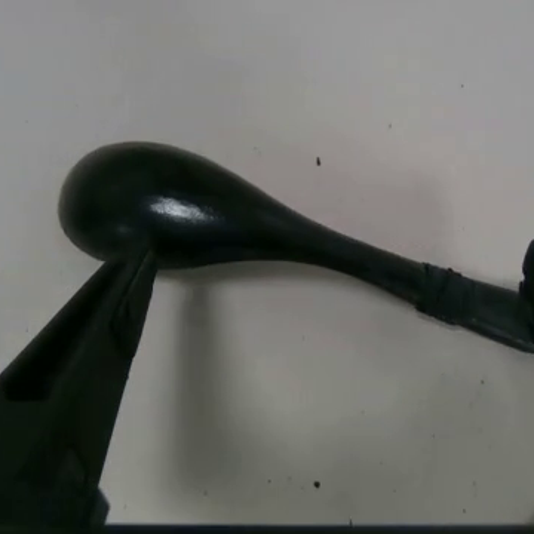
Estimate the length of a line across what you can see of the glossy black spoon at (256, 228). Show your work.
Actual size ≈ 12.1 cm
Edge pixels: (64, 187), (454, 271)
Apparent size = √((454 − 64)² + (271 − 187)²) = 399 px
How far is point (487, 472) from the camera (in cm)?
15.7
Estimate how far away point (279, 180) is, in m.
0.17
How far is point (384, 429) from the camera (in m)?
0.16
